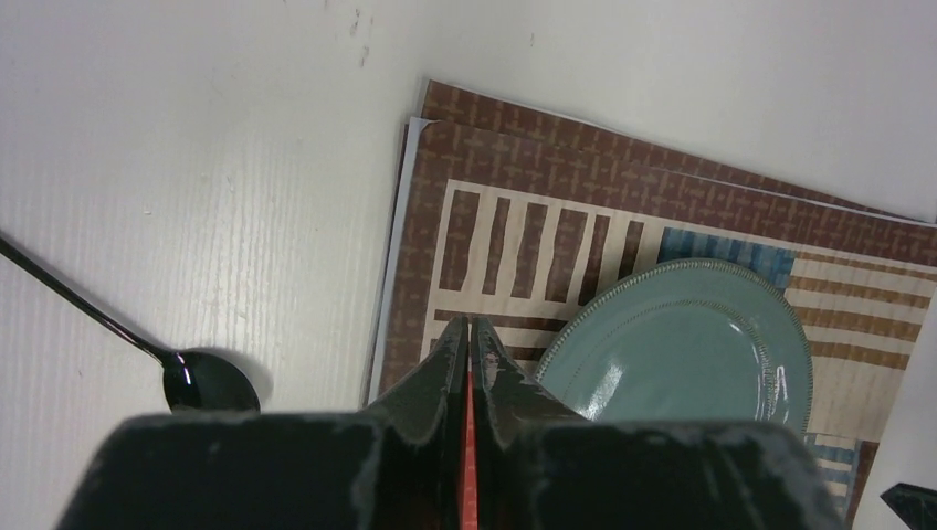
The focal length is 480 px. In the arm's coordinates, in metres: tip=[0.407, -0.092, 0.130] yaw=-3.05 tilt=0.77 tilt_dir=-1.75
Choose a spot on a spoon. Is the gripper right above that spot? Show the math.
Spoon: pixel (206, 385)
Spot straight below the gripper: (417, 269)
Gap right in the picture: about -0.107 m
Gap up in the picture: about -0.051 m
Picture right, in the arm's axes = (cos(yaw), sin(yaw)) = (cos(-3.05), sin(-3.05)) = (-0.996, -0.091)
Picture up, in the arm's axes = (-sin(yaw), cos(yaw)) = (0.091, -0.996)
Move = gap right * picture right + gap up * picture up = -0.107 * (-0.996, -0.091) + (-0.051) * (0.091, -0.996) = (0.102, 0.061) m
New position = tip + move = (0.407, -0.092) + (0.102, 0.061) = (0.509, -0.031) m
Distance to move = sqrt(0.102^2 + 0.061^2) = 0.119 m
Lined up (within 0.02 m)? 0.119 >= 0.02, so no
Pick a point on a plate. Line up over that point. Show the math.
Plate: pixel (684, 347)
Spot straight below the gripper: (417, 269)
Gap right in the picture: about 0.171 m
Gap up in the picture: about -0.058 m
Picture right, in the arm's axes = (cos(yaw), sin(yaw)) = (cos(-3.05), sin(-3.05)) = (-0.996, -0.091)
Picture up, in the arm's axes = (-sin(yaw), cos(yaw)) = (0.091, -0.996)
Move = gap right * picture right + gap up * picture up = 0.171 * (-0.996, -0.091) + (-0.058) * (0.091, -0.996) = (-0.176, 0.042) m
New position = tip + move = (0.407, -0.092) + (-0.176, 0.042) = (0.231, -0.050) m
Distance to move = sqrt((-0.176)^2 + 0.042^2) = 0.181 m
Lined up already (within 0.02 m)? 0.181 >= 0.02, so no
